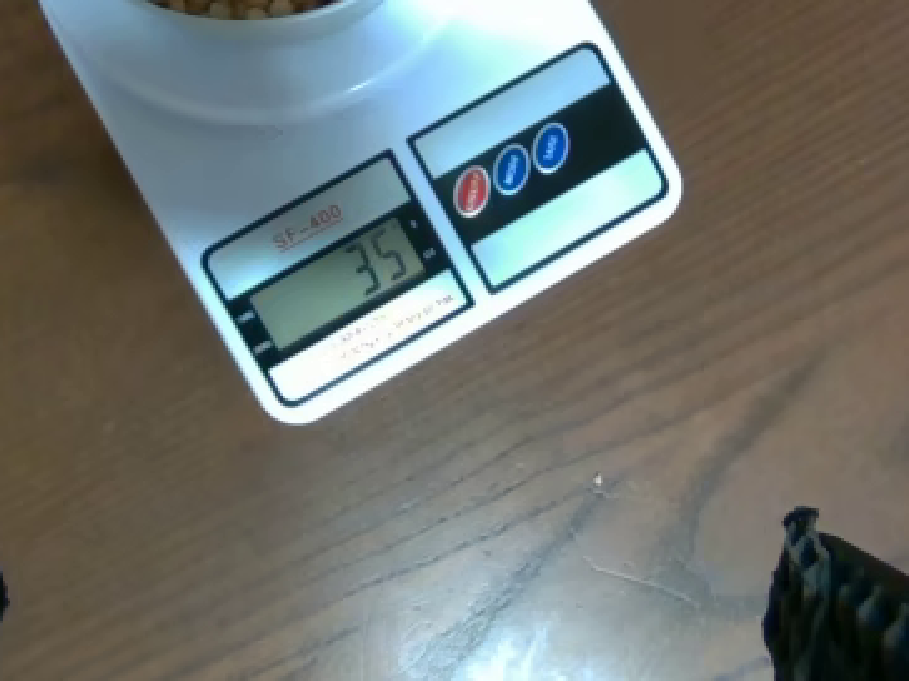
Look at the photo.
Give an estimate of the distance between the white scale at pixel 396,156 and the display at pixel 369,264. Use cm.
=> The distance is about 3.4 cm.
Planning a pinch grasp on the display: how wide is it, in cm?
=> 1.8 cm, roughly.
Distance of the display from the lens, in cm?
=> The depth is 25.2 cm.
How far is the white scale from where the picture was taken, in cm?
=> 25.1 cm, roughly.
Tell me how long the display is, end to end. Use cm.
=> Looks like 5.1 cm.
